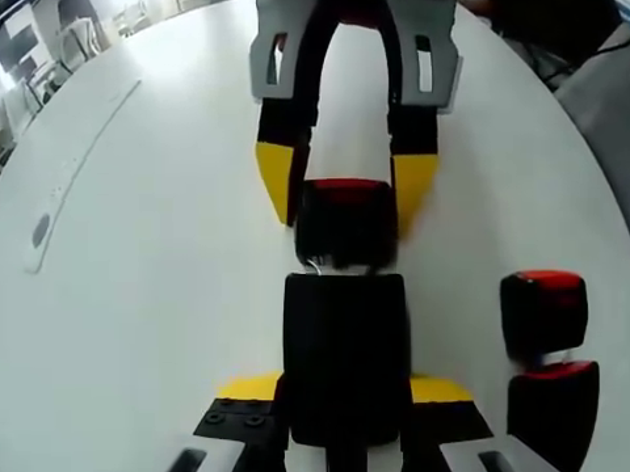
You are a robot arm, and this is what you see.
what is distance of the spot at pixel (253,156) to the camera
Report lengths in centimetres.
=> About 19.0 centimetres from the camera.
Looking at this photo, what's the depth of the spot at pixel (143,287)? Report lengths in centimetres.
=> 15.2 centimetres or so.
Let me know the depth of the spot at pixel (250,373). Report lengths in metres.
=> 0.125 metres or so.
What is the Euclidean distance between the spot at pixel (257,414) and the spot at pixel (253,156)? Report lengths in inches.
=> ~6.4 inches
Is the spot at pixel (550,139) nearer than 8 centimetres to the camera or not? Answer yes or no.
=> No.
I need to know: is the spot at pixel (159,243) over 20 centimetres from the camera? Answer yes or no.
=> No.
